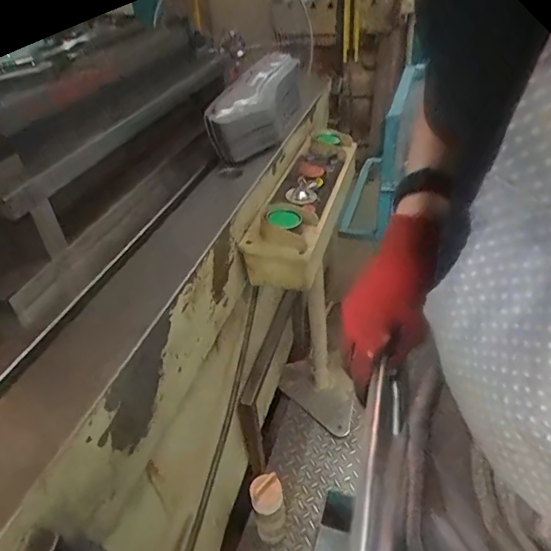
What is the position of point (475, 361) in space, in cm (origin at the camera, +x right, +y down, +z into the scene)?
(10.5, 4.5, 23.1)

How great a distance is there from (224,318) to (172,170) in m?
0.393

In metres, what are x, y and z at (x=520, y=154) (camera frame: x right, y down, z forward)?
(0.103, -0.051, 0.187)

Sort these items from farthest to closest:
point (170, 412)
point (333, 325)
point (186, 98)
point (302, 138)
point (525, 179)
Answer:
1. point (333, 325)
2. point (302, 138)
3. point (186, 98)
4. point (170, 412)
5. point (525, 179)

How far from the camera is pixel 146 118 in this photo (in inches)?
33.94

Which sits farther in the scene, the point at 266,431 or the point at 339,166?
the point at 266,431

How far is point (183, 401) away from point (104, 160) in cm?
44.5

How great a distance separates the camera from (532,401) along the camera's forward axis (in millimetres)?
199

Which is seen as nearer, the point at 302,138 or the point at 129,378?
the point at 129,378

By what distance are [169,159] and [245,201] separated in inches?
8.80

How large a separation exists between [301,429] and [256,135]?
0.840m

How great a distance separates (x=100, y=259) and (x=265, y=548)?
2.615ft

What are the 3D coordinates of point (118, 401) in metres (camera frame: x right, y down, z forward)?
(-0.187, 0.150, 0.525)

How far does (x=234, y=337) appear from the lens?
2.971 ft

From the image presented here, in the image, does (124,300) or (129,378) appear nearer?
(129,378)

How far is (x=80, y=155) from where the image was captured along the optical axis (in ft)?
2.347

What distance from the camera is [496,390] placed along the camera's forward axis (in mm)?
219

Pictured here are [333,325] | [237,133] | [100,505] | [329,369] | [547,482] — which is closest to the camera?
[547,482]

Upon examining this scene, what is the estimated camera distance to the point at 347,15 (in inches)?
57.28

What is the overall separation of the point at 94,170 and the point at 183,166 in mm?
311

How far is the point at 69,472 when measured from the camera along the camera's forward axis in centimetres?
46.0

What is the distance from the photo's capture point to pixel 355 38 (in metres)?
1.490

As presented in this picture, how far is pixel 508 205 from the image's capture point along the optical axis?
7.71 inches
